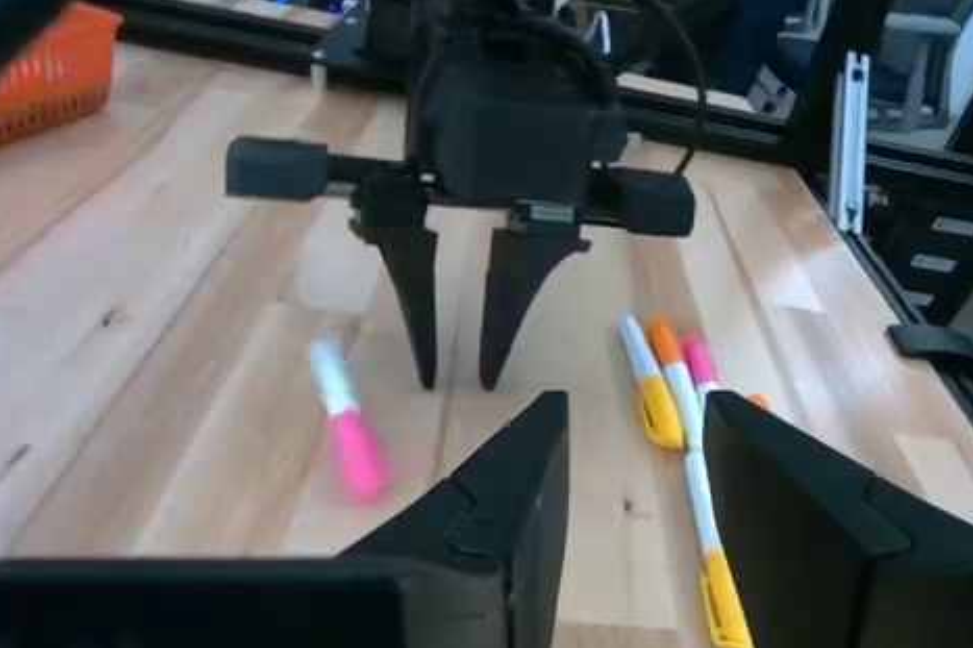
the pink-capped marker @ (365, 469) lateral side vs the fingertips: left
Euclidean distance to the orange bin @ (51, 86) from fingertips (cm): 44.7
the pink-capped marker @ (365, 469) forward separation from the jaw tips along the gripper's pointing direction (cm): 11.5
